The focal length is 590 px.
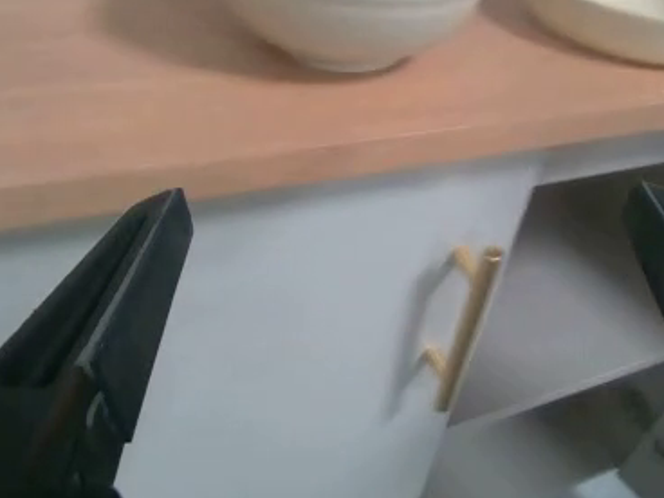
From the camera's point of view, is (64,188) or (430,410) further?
(430,410)

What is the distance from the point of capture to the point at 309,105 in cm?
22.5

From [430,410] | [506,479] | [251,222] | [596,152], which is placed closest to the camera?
[251,222]

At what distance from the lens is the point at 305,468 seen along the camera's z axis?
432 mm

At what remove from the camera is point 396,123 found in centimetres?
22.1

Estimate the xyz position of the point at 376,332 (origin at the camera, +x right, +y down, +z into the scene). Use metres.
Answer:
(0.026, 0.048, 0.341)

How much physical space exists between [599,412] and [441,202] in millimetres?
733

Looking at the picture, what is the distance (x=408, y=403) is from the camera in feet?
1.41

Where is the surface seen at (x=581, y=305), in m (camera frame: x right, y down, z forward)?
(0.301, 0.068, 0.688)

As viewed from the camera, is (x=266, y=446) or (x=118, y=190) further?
(x=266, y=446)

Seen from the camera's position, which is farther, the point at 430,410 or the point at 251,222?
the point at 430,410

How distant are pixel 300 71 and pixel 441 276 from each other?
0.469 feet

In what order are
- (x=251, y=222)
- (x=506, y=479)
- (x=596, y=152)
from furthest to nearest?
(x=506, y=479)
(x=596, y=152)
(x=251, y=222)

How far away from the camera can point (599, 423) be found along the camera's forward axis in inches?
34.10

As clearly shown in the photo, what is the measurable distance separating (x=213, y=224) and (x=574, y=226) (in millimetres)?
684

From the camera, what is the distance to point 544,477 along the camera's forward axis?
822 mm

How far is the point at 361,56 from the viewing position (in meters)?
0.24

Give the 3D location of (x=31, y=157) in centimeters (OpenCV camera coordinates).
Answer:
(-9.1, -2.8, 18.1)

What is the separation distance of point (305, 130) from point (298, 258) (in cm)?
7.3

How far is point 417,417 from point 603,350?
298mm

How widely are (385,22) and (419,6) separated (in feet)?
0.05

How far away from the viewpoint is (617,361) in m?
0.63

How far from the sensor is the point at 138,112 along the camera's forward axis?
0.680ft
